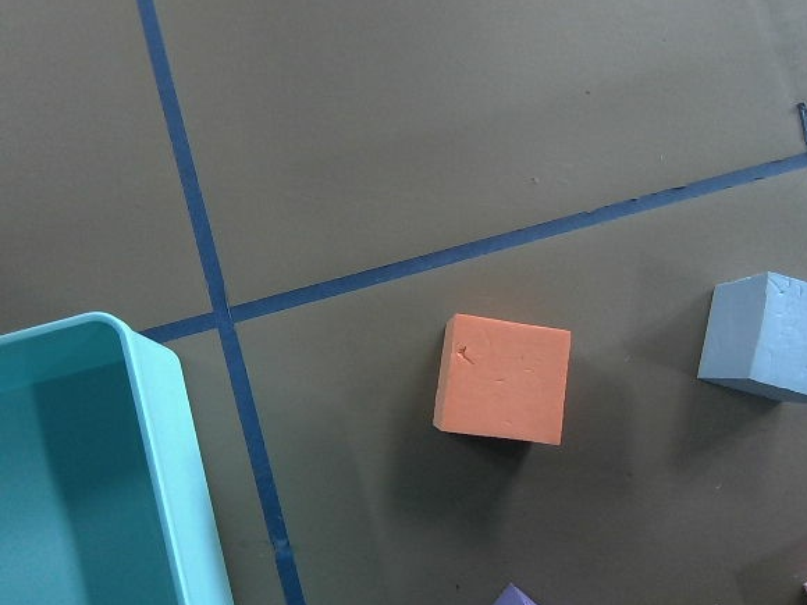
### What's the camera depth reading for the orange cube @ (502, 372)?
33.6 cm.

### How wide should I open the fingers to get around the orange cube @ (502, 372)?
6.5 cm.

